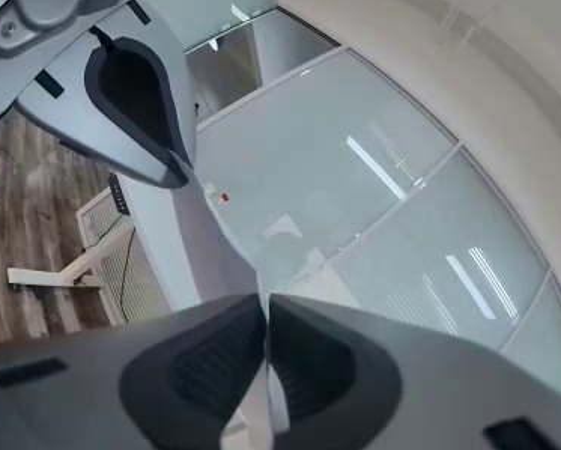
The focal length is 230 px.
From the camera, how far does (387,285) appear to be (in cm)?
103.1

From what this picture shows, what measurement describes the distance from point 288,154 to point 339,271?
663 mm

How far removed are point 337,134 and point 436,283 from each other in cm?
93.0

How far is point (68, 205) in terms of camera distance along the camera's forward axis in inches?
44.82

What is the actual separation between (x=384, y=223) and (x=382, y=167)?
0.300m

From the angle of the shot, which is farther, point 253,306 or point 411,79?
point 411,79

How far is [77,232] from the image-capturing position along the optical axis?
1.129m

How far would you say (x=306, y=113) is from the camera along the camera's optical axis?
1232 mm

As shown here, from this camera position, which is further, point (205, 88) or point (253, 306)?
point (205, 88)

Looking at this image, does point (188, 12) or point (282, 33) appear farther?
point (282, 33)

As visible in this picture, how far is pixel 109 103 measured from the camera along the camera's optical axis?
0.290 ft

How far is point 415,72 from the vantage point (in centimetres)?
120.0

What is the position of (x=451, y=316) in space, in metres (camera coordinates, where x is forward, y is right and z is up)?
(0.966, 0.836, -0.472)

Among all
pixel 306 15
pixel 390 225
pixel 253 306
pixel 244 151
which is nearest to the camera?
pixel 253 306

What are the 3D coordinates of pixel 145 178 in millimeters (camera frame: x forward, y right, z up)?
(115, -78, 25)

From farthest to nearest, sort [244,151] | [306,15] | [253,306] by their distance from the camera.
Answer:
[306,15]
[244,151]
[253,306]

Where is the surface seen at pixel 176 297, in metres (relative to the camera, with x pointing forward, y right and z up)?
(0.504, -0.241, -0.176)

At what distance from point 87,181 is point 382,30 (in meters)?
2.628

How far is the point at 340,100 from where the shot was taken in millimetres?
1232

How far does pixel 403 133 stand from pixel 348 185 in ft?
1.586

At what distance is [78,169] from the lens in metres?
1.371

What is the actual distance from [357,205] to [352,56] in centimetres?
108.4

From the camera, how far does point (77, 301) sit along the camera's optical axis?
899 mm
